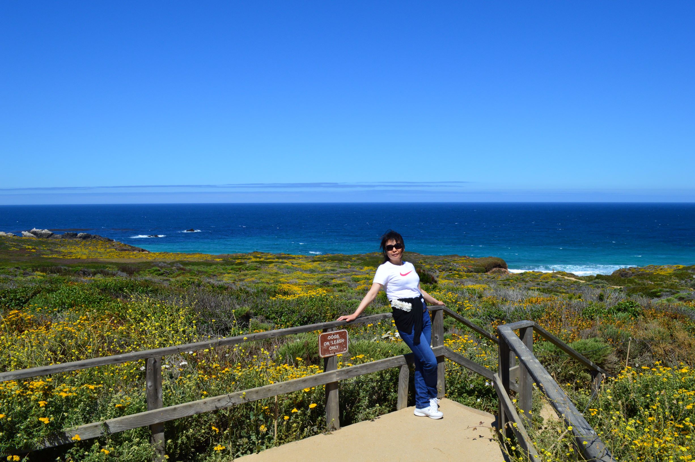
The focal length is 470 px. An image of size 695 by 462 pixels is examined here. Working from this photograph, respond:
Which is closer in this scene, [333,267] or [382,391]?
[382,391]

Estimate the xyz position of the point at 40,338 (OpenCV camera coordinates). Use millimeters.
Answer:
(-3655, 1278, 5625)

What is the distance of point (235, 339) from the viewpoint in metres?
4.29

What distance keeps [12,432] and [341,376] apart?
8.56ft

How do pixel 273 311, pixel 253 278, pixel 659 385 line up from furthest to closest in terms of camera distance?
pixel 253 278
pixel 273 311
pixel 659 385

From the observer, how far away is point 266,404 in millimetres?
4527

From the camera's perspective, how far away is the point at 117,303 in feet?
30.8

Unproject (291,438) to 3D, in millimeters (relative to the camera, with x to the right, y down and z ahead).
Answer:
(-528, 1960, 4453)

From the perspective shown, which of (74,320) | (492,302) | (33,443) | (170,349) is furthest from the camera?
(492,302)

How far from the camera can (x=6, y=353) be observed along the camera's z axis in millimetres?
5016

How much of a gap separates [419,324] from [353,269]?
33.7 meters

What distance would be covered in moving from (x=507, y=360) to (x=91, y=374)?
397 cm

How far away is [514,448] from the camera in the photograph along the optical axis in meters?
3.39

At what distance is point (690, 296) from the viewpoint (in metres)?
21.0

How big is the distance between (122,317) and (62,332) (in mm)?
2066

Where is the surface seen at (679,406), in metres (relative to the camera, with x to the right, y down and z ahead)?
(2.95, 1.56, 4.20)

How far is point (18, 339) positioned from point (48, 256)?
42.9 meters

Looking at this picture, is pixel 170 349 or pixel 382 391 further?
pixel 382 391

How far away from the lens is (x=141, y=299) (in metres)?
10.2

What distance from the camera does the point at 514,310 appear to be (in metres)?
11.3

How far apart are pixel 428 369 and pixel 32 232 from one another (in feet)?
265

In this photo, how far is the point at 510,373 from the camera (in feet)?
19.0
